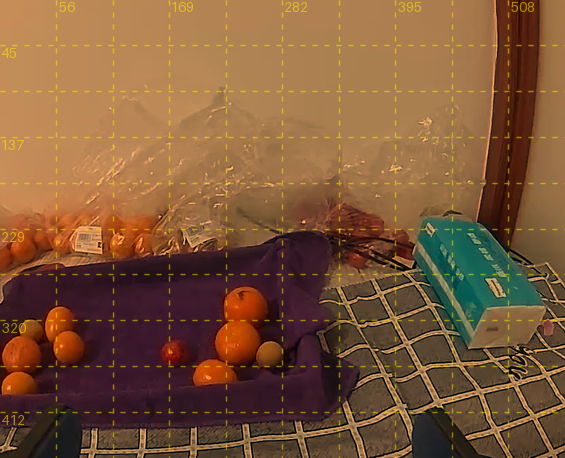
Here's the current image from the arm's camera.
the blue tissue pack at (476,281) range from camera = 37cm
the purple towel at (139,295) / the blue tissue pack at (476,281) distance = 36cm
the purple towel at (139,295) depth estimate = 45cm
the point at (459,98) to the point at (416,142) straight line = 15cm
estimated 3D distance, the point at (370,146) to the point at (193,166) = 27cm
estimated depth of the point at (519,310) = 35cm
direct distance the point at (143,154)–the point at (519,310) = 49cm
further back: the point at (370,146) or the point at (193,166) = the point at (370,146)
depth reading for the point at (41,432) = 8cm
